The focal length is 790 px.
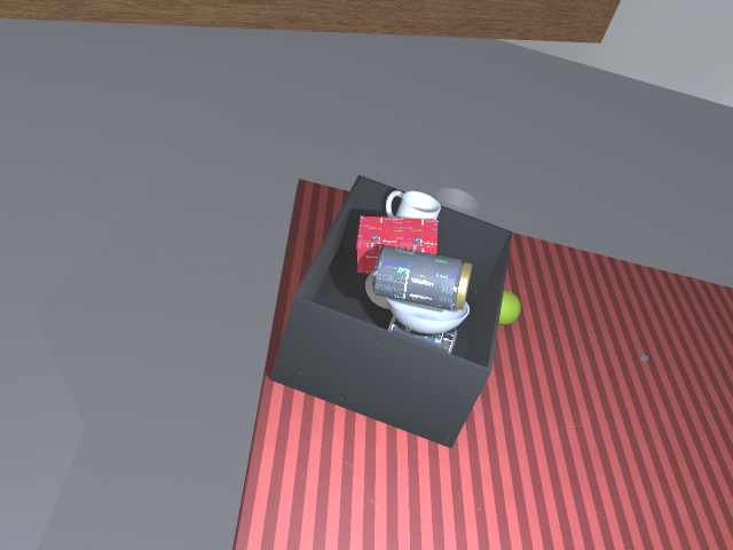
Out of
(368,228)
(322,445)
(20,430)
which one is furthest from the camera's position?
(20,430)

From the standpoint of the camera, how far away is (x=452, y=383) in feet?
3.768

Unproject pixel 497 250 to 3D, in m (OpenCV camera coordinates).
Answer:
(0.243, -0.046, 1.468)

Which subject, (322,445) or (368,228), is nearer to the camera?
(322,445)

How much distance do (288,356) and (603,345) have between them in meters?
0.676

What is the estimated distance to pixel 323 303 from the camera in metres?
1.405

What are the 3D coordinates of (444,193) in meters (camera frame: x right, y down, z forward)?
(0.163, -0.170, 1.648)

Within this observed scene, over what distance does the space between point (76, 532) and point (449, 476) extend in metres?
1.139

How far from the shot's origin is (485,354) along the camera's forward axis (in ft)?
3.931

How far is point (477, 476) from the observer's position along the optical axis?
1191 mm

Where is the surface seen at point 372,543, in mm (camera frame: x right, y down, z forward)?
(8, 355, 1049)

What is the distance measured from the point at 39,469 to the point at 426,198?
4.180 feet

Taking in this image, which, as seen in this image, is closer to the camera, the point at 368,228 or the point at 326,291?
the point at 368,228

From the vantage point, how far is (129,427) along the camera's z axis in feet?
7.150

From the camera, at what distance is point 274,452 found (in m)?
1.122

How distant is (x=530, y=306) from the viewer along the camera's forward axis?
1.580 meters

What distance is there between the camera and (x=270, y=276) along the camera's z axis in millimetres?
2864

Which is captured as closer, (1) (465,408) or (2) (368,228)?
(1) (465,408)

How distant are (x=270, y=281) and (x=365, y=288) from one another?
1.465m

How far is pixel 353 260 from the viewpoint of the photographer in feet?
5.020

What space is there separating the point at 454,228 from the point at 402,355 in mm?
395

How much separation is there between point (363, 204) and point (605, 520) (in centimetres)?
68.3

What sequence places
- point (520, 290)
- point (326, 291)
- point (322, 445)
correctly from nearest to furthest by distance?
1. point (322, 445)
2. point (326, 291)
3. point (520, 290)
